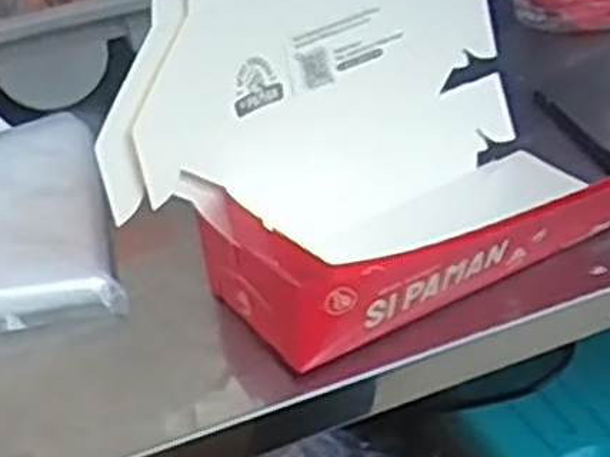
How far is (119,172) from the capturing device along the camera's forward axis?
53.1 centimetres

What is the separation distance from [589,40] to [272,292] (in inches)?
19.39

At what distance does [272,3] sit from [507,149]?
214 millimetres

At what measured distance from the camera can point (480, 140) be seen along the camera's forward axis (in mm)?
688

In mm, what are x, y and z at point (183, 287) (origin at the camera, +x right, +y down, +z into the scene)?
(-75, 37, 600)

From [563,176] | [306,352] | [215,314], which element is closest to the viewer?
[306,352]

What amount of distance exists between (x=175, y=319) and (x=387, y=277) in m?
0.140

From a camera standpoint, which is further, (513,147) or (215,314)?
(513,147)

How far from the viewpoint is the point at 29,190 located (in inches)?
26.62

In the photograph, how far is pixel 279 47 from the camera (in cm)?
59.9

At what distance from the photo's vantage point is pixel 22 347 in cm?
57.8

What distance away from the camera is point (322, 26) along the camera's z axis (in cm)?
61.1

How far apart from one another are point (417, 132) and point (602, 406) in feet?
1.805

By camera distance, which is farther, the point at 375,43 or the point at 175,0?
the point at 375,43

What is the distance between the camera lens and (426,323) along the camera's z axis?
21.86 inches

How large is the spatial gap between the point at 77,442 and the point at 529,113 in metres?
0.411

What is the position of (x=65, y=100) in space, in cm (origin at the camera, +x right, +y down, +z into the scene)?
(-20.5, -10.9, 82.5)

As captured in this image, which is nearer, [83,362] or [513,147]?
[83,362]

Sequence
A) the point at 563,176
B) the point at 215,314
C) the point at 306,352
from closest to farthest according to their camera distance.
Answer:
the point at 306,352 < the point at 215,314 < the point at 563,176

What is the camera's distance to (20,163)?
714 mm

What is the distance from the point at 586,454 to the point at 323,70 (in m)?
0.616

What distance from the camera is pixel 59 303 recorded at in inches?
22.98

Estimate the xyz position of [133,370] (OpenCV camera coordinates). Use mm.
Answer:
(-97, 80, 546)
